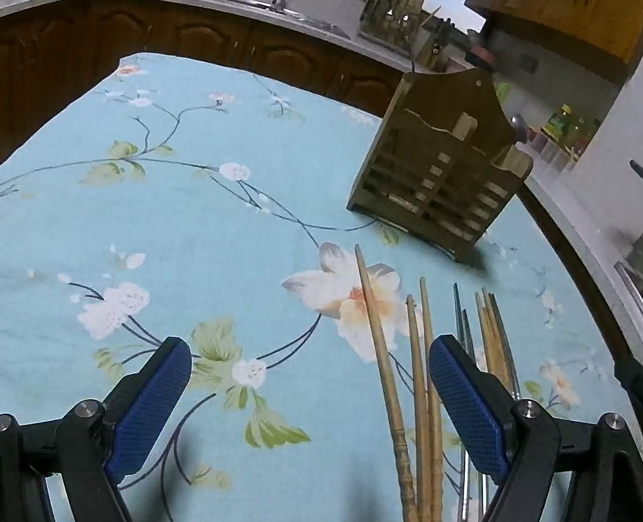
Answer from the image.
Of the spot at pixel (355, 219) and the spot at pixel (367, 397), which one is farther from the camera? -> The spot at pixel (355, 219).
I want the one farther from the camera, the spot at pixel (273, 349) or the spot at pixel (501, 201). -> The spot at pixel (501, 201).
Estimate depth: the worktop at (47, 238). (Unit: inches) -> 7.0 in.
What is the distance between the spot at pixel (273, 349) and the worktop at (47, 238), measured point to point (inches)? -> 6.8 in.
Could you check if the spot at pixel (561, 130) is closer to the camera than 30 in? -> No.
